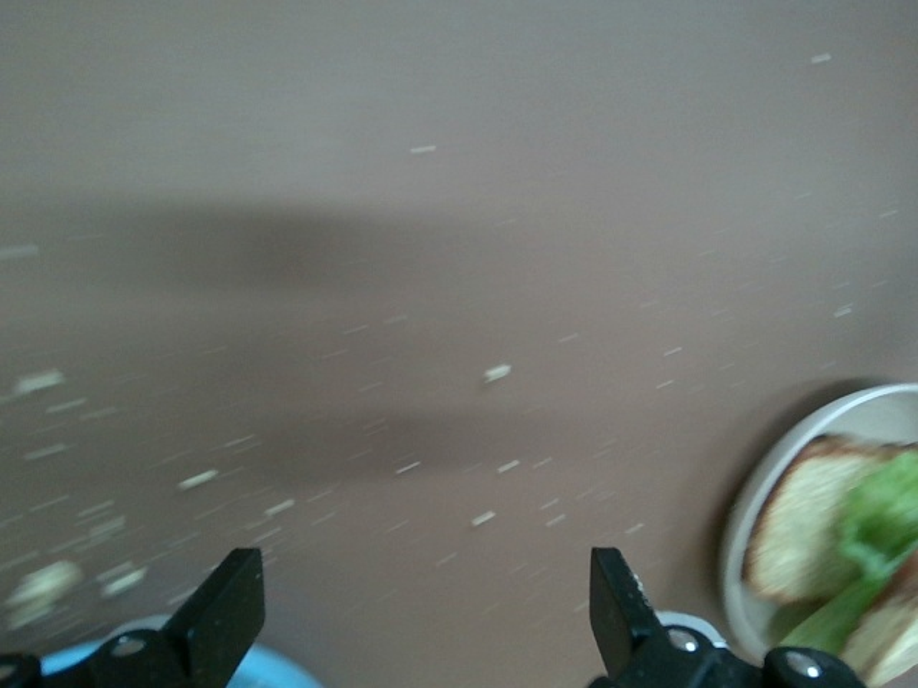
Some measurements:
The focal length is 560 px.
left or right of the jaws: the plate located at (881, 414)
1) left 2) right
2
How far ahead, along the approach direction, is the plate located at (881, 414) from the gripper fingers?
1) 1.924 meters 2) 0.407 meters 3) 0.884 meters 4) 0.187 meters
4
